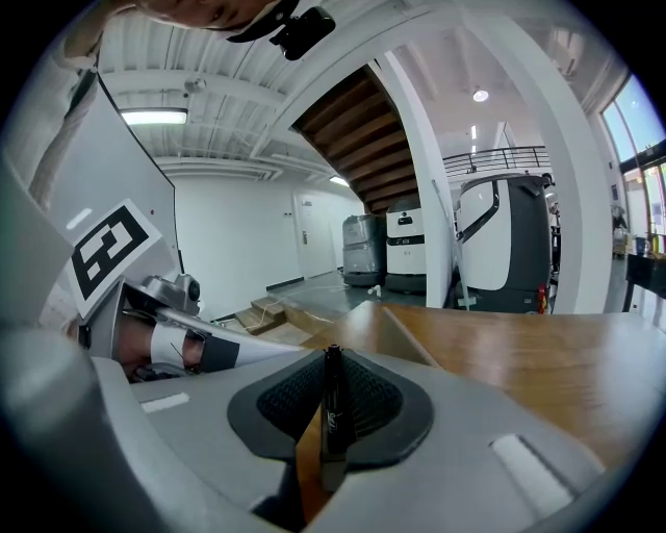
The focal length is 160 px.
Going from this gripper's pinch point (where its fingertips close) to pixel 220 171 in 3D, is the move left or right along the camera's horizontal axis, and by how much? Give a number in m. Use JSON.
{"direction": "left", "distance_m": 1.827}

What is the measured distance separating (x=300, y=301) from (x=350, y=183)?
2.01m

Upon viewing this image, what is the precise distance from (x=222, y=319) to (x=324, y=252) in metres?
2.53

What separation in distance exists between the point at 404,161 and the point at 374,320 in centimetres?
231.3

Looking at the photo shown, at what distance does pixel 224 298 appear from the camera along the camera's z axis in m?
2.27

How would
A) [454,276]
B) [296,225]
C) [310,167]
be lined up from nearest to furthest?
[454,276]
[310,167]
[296,225]

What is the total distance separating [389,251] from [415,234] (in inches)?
13.98

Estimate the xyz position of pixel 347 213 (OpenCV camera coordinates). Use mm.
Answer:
(384, -1530, 4227)

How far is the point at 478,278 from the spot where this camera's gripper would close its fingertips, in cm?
126.5

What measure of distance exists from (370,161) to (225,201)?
95.15 inches

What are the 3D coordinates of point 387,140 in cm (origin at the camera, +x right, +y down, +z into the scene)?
(68.4, -162.2, 159.5)

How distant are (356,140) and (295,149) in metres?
1.17

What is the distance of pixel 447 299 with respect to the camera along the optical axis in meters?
1.24

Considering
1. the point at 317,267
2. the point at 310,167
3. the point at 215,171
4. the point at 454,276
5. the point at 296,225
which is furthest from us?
the point at 317,267

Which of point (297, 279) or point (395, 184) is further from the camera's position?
point (297, 279)

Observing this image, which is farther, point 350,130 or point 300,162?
point 300,162

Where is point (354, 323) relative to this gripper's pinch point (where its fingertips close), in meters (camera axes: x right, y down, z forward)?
(0.065, 0.096, 0.311)

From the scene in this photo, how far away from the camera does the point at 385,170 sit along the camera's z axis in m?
2.07

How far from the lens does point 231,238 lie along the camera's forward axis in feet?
7.67

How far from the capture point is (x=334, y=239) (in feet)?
12.89

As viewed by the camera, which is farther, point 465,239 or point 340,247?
point 340,247

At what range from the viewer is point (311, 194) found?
11.221 ft

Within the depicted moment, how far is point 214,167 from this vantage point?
1794mm

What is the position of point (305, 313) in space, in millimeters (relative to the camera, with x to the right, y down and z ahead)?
(-304, 492, 1669)

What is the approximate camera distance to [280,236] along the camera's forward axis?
295.8 centimetres

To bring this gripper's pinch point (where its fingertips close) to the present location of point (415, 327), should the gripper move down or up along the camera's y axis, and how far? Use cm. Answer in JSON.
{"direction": "down", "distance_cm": 8.8}

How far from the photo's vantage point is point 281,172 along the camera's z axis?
8.177 feet
